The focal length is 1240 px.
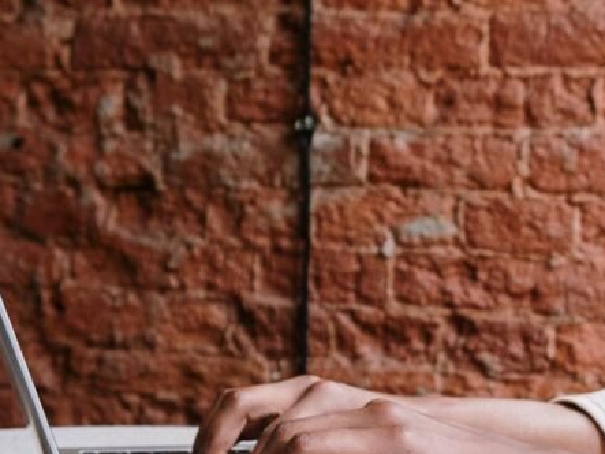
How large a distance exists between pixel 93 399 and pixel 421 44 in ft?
2.65

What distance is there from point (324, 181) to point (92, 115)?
16.4 inches

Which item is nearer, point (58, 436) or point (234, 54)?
point (58, 436)

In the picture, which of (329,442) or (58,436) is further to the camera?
(58,436)

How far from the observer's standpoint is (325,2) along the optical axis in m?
1.92

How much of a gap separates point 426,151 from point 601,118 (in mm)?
267

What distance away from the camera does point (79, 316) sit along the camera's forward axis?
6.89 ft

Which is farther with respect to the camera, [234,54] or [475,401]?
[234,54]

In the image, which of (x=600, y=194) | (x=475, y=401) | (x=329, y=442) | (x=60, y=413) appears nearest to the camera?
(x=329, y=442)

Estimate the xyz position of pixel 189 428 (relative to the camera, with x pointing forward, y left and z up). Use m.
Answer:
(1.26, 0.11, -0.20)

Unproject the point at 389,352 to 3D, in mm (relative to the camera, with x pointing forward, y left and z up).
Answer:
(1917, -136, -195)

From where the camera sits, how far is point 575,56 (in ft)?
5.91

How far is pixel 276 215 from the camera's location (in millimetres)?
1968

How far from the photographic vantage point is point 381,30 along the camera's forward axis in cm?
189

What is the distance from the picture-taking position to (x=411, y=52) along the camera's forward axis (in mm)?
1879

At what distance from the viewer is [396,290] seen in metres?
1.91

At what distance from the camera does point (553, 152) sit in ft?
5.96

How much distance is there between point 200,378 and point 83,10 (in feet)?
2.06

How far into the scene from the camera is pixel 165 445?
105 centimetres

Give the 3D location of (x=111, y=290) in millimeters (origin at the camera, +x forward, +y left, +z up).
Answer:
(2075, 314, -106)

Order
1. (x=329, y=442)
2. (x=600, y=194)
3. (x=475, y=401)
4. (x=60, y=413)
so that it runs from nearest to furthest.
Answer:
(x=329, y=442) → (x=475, y=401) → (x=600, y=194) → (x=60, y=413)

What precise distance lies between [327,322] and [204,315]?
0.69ft

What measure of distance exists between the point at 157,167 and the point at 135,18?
0.24 meters
